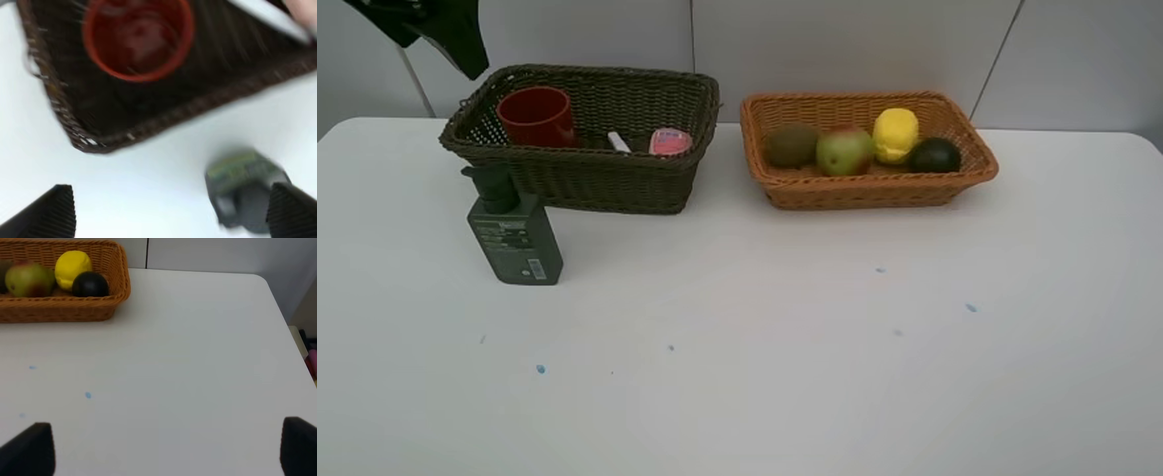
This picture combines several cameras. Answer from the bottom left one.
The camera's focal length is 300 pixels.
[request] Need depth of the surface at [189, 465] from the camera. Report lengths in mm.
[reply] Roughly 385 mm
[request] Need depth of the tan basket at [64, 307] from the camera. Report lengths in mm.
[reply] Roughly 481 mm
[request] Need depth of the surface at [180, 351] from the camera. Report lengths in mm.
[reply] Roughly 520 mm
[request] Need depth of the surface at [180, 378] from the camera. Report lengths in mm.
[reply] Roughly 480 mm
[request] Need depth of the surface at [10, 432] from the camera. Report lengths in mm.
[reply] Roughly 396 mm
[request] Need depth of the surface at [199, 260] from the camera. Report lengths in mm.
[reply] Roughly 673 mm
